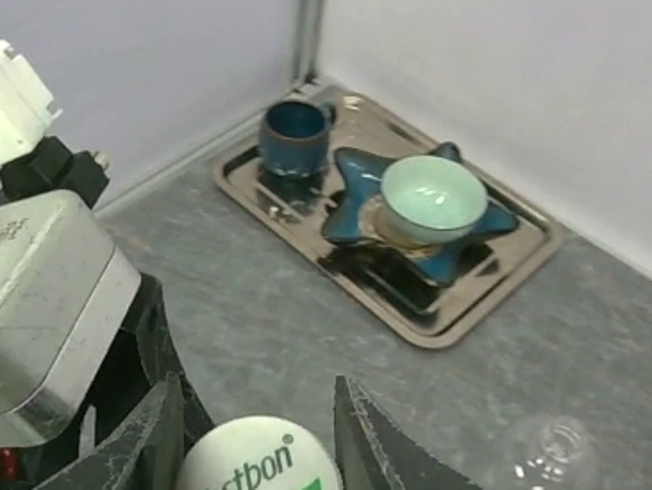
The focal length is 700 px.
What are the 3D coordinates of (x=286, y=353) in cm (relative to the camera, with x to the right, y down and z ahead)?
(-3.9, 10.5, 66.9)

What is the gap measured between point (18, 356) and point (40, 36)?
0.631 meters

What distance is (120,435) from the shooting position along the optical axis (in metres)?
0.104

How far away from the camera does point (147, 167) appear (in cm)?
87.4

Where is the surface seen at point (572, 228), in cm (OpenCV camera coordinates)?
(28.3, -1.8, 83.6)

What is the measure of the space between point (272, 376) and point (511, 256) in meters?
0.307

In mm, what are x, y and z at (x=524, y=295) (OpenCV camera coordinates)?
(208, 55, 755)

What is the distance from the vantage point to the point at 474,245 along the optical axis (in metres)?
0.788

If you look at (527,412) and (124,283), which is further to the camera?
(527,412)

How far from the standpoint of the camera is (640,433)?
25.91 inches

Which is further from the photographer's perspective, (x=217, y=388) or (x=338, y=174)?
(x=338, y=174)

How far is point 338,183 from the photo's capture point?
2.740 ft

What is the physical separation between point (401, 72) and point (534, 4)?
8.00 inches

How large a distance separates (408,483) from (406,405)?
0.575 metres

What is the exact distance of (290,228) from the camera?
780 mm

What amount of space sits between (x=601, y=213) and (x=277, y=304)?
39.5cm

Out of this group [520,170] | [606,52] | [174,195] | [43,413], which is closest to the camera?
[43,413]

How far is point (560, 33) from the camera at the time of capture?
75.9 centimetres

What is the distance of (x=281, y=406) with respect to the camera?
0.630 metres

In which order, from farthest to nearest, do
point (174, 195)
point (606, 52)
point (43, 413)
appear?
point (174, 195) → point (606, 52) → point (43, 413)

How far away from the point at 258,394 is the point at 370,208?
0.257m

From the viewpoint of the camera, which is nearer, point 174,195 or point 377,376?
point 377,376

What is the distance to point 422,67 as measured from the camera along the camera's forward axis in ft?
2.944
